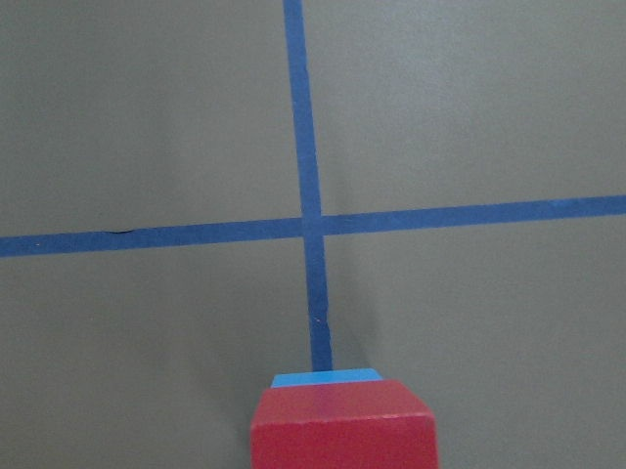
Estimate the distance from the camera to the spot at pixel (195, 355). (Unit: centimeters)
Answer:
22.1 centimeters.
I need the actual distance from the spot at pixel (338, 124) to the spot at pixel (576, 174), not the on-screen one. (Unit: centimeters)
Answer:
12.5 centimeters.
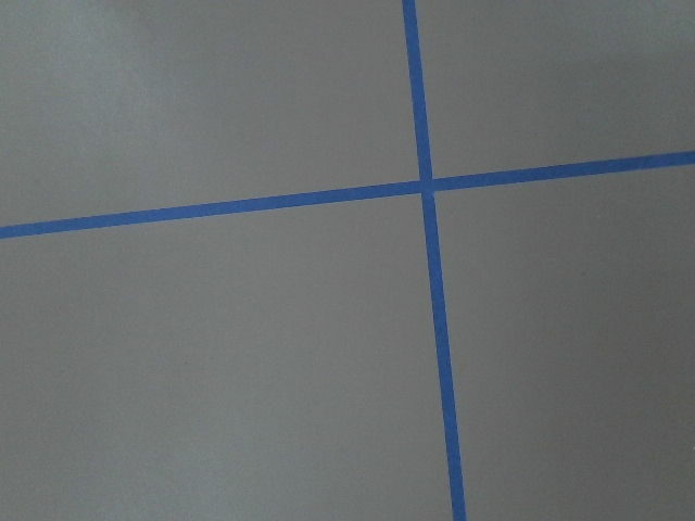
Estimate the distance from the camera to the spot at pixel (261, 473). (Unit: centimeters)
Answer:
41.0 centimeters.
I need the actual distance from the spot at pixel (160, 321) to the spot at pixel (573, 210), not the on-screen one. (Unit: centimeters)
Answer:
34.3 centimeters.
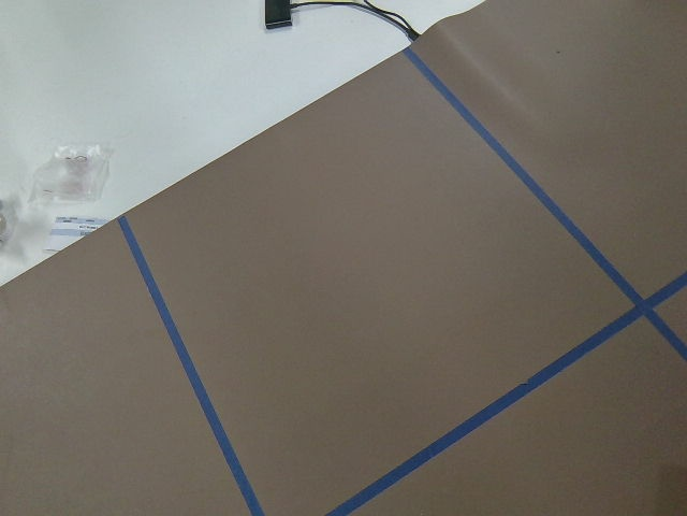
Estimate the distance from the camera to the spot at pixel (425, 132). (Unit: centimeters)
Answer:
57.3 centimeters.
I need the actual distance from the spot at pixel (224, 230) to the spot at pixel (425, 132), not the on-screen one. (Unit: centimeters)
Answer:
25.5 centimeters.
